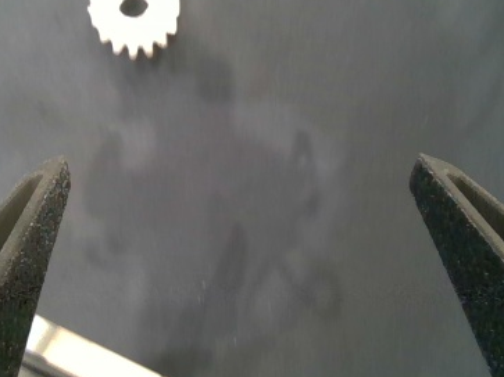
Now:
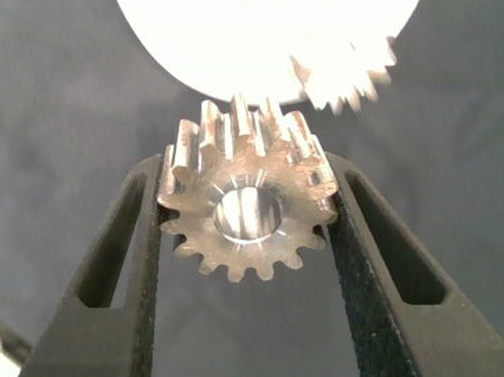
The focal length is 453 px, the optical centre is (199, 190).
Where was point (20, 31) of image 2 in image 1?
out of view
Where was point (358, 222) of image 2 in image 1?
on the gripper
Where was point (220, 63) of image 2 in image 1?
out of view
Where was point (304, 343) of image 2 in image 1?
[154, 91]
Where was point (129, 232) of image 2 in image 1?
on the gripper
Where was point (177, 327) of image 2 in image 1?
[9, 128]
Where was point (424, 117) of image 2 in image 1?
out of view
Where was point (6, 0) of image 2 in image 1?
out of view
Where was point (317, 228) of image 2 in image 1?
on the gripper
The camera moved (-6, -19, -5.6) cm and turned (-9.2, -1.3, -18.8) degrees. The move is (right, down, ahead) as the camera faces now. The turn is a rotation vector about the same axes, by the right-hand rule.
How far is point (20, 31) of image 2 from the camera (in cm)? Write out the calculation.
In image 1: out of view, so can't triangulate
Estimated depth ≈ 22.4 cm
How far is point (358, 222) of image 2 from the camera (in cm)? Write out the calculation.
In image 1: it moves with the camera, so can't triangulate
Estimated depth ≈ 9.3 cm
